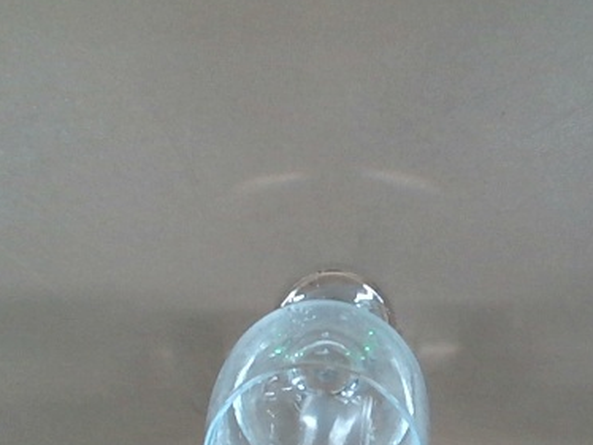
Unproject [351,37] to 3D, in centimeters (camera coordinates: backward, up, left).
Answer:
(-35.5, 10.3, -3.1)

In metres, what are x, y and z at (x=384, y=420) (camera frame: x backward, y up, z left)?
(-0.212, -0.071, -0.031)

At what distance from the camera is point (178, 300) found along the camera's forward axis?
1.213 feet

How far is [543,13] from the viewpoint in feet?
1.130

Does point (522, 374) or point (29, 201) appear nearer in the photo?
point (522, 374)

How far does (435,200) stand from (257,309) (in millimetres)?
122

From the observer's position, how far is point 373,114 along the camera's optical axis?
13.99 inches

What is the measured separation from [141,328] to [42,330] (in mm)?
61

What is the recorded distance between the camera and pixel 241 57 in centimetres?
36.2

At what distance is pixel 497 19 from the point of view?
1.139ft

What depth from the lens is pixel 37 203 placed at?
376mm

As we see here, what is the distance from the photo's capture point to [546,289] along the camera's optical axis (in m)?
0.348

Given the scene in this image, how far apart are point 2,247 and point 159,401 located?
0.428ft

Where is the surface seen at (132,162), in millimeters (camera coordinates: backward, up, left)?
(-370, 34, 94)

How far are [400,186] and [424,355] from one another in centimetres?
10.1

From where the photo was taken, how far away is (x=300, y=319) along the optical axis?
0.229m

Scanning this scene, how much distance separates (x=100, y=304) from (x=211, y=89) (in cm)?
14.3

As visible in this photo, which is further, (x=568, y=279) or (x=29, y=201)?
(x=29, y=201)

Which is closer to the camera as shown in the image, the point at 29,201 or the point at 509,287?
the point at 509,287

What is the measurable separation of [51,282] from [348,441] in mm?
239

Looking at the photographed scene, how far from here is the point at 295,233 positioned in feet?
1.187
